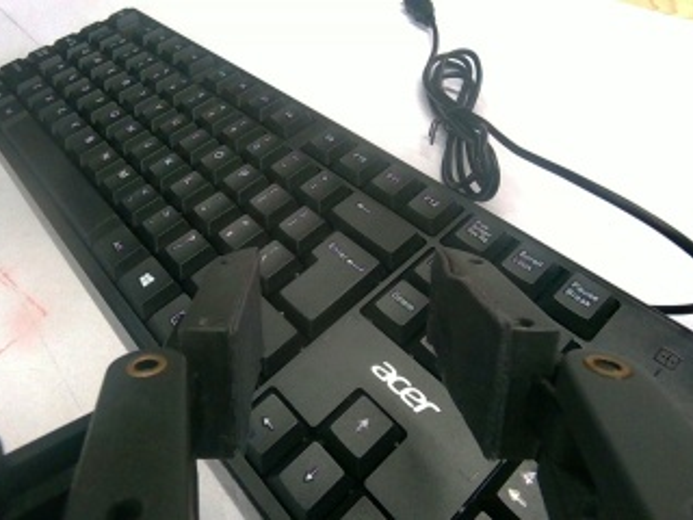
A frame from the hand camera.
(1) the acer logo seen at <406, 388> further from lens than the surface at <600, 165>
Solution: No
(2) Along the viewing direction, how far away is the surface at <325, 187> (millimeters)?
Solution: 190 mm
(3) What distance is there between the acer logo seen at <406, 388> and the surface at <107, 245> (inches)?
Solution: 5.0 in
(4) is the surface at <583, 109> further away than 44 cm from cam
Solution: No
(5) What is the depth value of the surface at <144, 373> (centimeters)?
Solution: 6.5 cm
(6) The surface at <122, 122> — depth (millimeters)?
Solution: 229 mm
